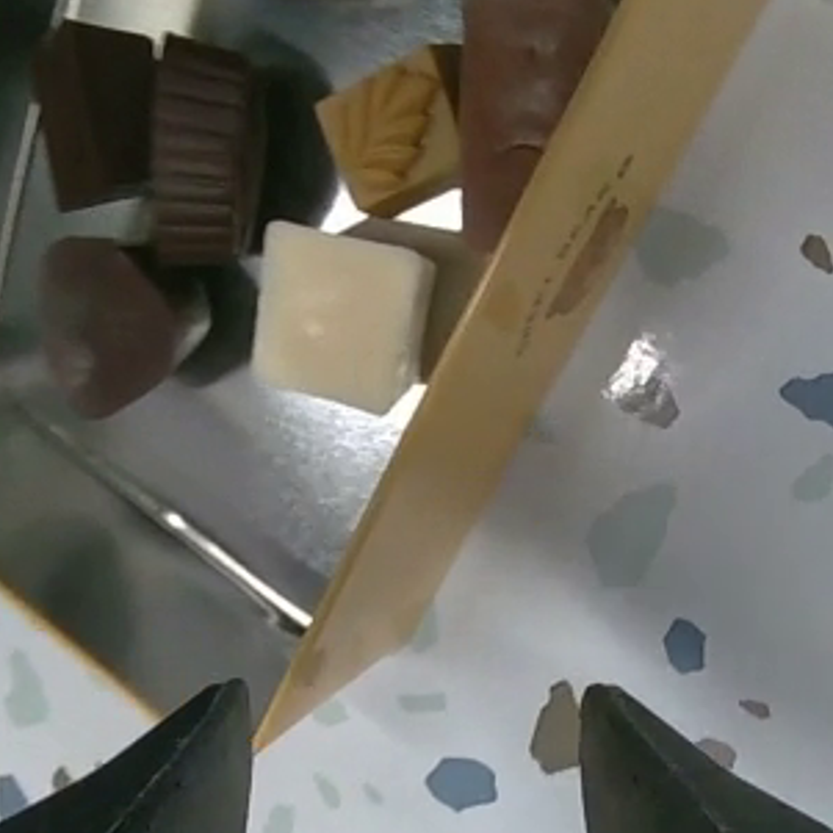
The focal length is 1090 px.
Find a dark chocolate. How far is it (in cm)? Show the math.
Pixel: (89, 73)
Edge pixels: (94, 26), (94, 203)
Size in the image = 203 - 26 = 177 px
Physical size ≈ 2.8 cm
Depth = focal length * physical size / size in the image = 1090 * 2.8 / 177 = 17.2 cm
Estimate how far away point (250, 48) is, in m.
0.190
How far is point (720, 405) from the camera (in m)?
0.173
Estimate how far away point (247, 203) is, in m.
0.184
